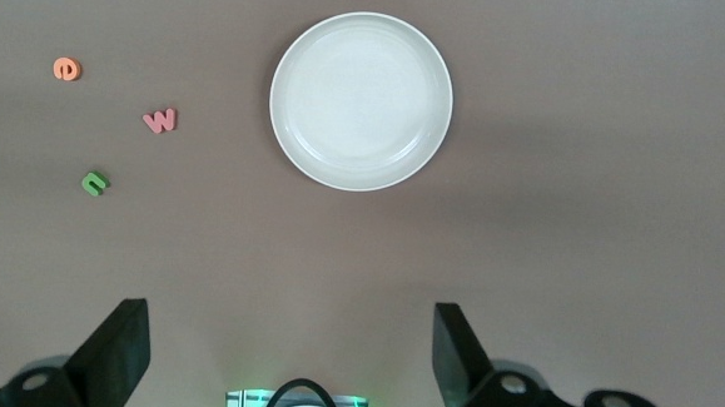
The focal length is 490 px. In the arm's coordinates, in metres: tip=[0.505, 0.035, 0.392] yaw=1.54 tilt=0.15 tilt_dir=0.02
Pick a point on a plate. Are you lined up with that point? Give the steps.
Plate: at (362, 88)
Where the gripper would land: (311, 99)
Gap right in the image ~ 0.057 m
Gap up in the image ~ 0.013 m
Image right, in the arm's axes = (cos(yaw), sin(yaw)) = (cos(1.54), sin(1.54)) = (0.031, 1.000)
Image up, in the arm's axes = (-sin(yaw), cos(yaw)) = (-1.000, 0.031)
Move = gap right * image right + gap up * image up = 0.057 * (0.031, 1.000) + 0.013 * (-1.000, 0.031) = (-0.011, 0.057) m
Target = tip + move = (0.505, 0.035) + (-0.011, 0.057) = (0.494, 0.092) m
Length of the move = sqrt((-0.011)**2 + 0.057**2) = 0.058 m
Lined up (within 0.02 m)? 0.058 >= 0.02, so no
